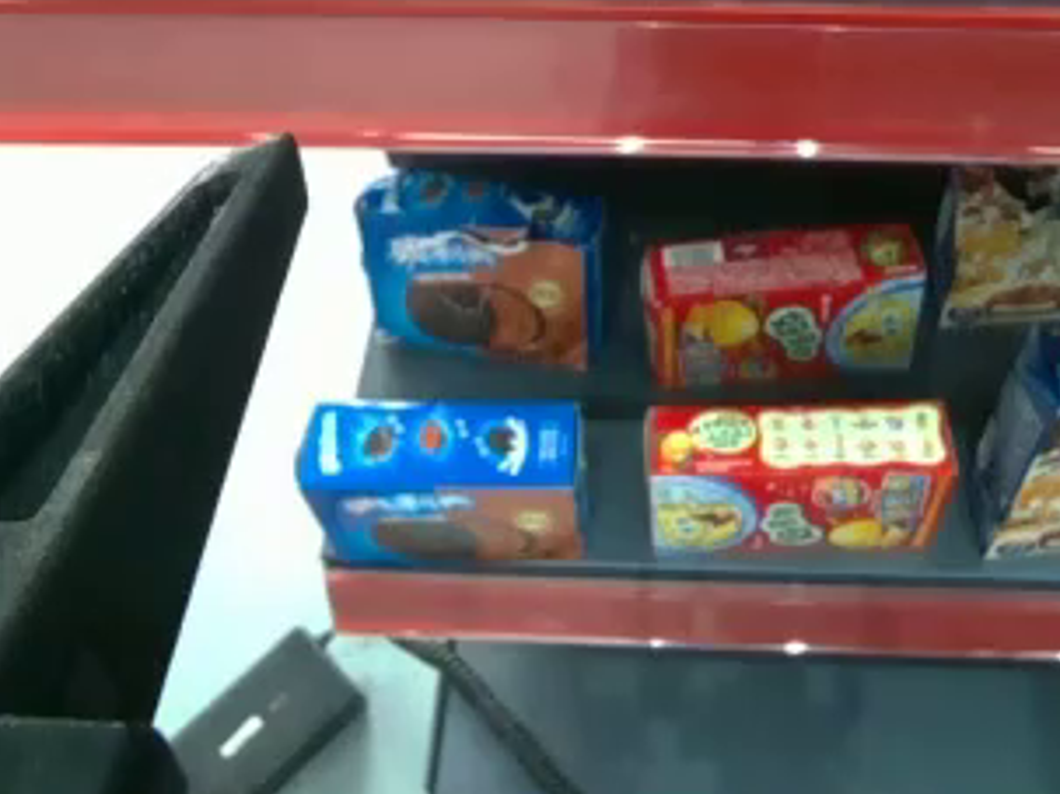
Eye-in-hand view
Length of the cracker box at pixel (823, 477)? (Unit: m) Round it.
Around 0.15 m
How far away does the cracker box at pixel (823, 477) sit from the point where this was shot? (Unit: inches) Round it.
Around 22 in
